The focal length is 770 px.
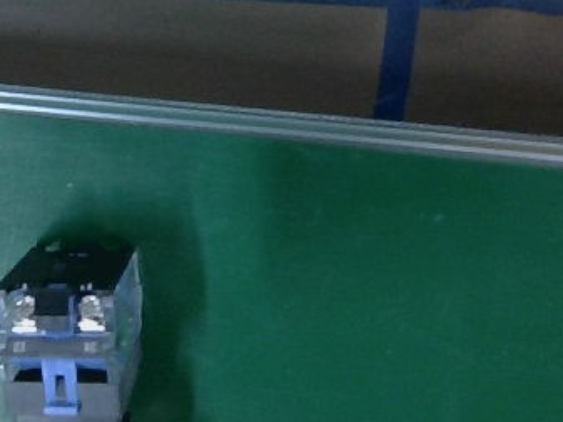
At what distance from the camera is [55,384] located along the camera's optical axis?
0.182 m

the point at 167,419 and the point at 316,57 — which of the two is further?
the point at 316,57

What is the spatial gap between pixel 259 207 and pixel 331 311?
0.117 feet

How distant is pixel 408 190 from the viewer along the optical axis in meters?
0.201

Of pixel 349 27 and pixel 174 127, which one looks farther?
pixel 349 27

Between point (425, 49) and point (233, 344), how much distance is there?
11.6 cm

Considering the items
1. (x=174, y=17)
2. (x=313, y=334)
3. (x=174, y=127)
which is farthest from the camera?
(x=174, y=17)

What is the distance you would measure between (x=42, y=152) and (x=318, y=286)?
0.082m

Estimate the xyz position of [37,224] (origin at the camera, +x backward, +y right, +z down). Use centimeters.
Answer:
(-20.5, -6.6, 0.4)

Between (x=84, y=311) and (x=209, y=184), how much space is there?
4.7cm

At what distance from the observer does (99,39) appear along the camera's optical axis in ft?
0.834

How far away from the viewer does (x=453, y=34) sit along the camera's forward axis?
10.05 inches

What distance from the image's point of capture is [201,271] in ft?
0.687

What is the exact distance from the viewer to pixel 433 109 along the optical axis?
263 mm

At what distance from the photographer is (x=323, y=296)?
212 millimetres

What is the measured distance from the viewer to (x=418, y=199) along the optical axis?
0.202 metres

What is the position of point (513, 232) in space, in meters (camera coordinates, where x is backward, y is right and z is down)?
(-0.205, 0.059, 0.006)

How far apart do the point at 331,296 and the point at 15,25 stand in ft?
0.459

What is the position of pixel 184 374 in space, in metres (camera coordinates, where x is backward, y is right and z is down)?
(-0.221, -0.028, 0.047)

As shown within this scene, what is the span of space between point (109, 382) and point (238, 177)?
61 mm

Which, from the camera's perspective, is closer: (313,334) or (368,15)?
(313,334)

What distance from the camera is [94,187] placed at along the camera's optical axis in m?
0.201

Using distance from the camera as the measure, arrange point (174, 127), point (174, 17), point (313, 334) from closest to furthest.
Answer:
point (174, 127) < point (313, 334) < point (174, 17)
